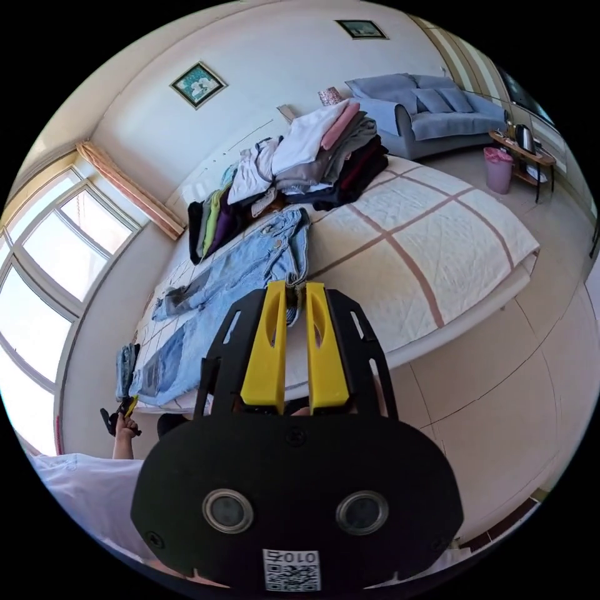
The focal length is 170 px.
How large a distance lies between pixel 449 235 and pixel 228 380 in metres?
0.373

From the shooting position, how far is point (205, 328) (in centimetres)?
42.5

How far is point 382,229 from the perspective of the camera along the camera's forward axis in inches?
12.54

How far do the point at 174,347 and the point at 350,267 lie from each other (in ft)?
1.863

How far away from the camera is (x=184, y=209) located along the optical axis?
5.433 feet

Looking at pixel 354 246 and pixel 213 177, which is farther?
pixel 213 177

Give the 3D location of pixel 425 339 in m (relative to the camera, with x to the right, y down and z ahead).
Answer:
(0.202, 0.053, 0.238)

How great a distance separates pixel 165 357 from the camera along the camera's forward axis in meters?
0.491

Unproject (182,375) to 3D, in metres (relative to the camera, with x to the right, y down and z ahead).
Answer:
(-0.323, 0.188, 0.399)

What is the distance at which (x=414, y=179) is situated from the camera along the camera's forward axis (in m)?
0.342

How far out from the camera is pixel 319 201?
468 millimetres

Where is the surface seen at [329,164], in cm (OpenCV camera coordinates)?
(7.6, -36.3, 36.1)

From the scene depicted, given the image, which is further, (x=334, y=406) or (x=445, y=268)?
(x=445, y=268)

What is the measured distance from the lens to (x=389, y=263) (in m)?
0.278

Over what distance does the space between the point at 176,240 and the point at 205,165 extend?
3.052ft

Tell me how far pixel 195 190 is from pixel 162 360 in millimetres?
2003

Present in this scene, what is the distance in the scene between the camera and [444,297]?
21.7 cm

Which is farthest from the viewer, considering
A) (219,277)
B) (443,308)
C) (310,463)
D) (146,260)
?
(146,260)

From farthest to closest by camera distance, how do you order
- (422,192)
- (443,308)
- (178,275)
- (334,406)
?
(178,275)
(422,192)
(443,308)
(334,406)

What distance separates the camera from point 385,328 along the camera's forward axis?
0.258 meters

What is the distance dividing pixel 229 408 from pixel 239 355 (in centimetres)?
2.4

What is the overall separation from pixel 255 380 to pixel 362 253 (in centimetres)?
31.8

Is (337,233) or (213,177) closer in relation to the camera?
(337,233)
